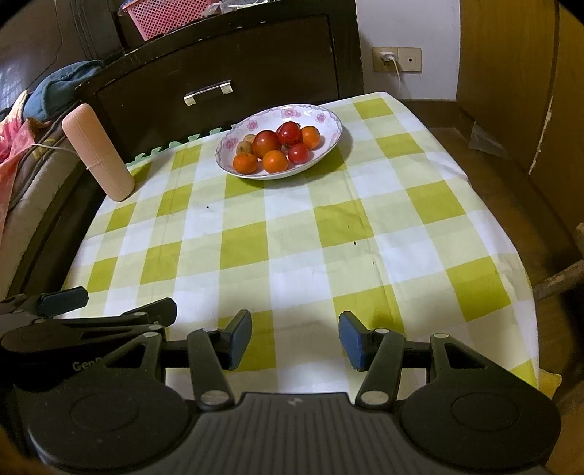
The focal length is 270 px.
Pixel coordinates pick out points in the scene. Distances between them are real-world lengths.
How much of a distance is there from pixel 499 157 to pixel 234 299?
849 millimetres

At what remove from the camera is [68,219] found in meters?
0.37

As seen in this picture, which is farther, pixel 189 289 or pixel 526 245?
pixel 526 245

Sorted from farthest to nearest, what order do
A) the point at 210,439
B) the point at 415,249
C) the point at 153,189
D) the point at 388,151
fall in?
the point at 153,189 > the point at 388,151 > the point at 415,249 > the point at 210,439

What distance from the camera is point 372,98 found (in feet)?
1.38

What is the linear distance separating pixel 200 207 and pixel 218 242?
0.08 m

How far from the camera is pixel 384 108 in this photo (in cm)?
39.9

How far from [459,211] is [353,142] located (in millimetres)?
185

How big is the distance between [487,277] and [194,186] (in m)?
0.40

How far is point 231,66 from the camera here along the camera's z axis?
0.38 metres

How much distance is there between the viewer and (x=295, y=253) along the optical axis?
0.28 metres

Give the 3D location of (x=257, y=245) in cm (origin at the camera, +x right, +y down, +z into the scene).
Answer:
(-4.1, -0.9, 30.1)

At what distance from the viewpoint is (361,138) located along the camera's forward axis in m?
0.37

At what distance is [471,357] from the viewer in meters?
0.07

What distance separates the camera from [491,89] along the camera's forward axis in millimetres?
533

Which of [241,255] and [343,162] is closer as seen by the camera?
[241,255]

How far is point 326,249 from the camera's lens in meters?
0.28

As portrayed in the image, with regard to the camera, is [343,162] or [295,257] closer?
[295,257]

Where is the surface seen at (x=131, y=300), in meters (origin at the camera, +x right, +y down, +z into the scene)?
(-0.200, 0.057, 0.288)

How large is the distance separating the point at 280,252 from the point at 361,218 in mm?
95

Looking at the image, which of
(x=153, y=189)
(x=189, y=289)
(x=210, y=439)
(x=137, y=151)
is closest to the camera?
(x=210, y=439)

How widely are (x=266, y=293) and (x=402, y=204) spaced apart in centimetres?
17.9

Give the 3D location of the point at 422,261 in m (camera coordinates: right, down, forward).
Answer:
(0.125, 0.007, 0.245)
